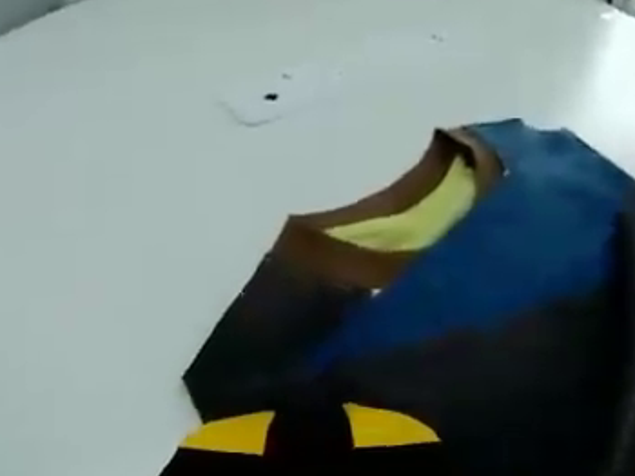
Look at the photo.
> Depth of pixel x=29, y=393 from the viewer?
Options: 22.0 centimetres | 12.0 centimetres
12.0 centimetres
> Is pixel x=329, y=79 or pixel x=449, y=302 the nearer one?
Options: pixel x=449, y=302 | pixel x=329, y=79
pixel x=449, y=302
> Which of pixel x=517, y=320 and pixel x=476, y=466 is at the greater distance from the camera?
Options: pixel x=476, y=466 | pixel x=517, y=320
pixel x=517, y=320
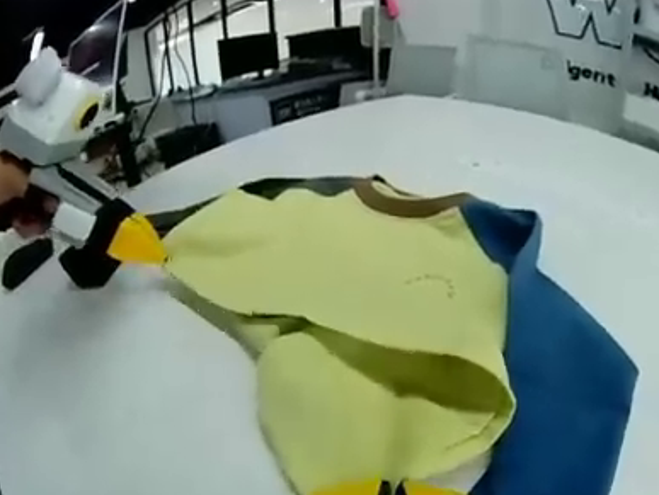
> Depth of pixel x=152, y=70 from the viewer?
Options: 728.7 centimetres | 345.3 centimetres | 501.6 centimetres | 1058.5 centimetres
501.6 centimetres
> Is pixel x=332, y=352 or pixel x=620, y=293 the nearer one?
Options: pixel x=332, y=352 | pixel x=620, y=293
pixel x=332, y=352
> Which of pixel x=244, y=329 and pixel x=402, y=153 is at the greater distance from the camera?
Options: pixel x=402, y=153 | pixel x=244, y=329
pixel x=402, y=153
